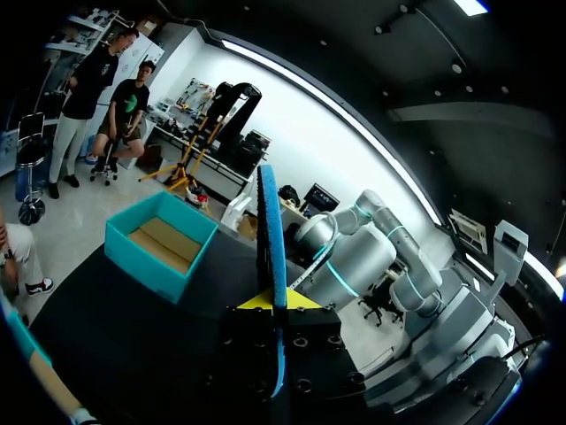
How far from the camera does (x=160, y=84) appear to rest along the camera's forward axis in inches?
82.45

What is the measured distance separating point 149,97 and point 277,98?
2.262 m

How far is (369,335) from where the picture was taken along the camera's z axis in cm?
227.5

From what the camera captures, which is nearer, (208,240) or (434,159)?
(208,240)

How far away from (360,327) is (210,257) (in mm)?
2715

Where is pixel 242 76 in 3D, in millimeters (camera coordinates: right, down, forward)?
(-679, -2454, 2546)

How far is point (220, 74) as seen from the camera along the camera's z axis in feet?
8.154

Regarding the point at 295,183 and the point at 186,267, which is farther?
the point at 295,183

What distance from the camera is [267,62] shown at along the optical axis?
2125 mm

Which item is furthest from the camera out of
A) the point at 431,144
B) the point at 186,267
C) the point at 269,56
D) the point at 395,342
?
the point at 431,144

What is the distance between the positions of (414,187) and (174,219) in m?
3.963

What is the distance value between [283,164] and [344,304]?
9.874ft

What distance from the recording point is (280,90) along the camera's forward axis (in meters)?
2.698

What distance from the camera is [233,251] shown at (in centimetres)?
91.8

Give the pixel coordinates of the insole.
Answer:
(270, 220)

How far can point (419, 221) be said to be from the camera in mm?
3778

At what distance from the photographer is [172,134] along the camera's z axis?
7.610 feet

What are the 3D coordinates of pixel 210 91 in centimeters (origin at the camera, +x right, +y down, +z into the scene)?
(-125.8, -220.3, 257.4)
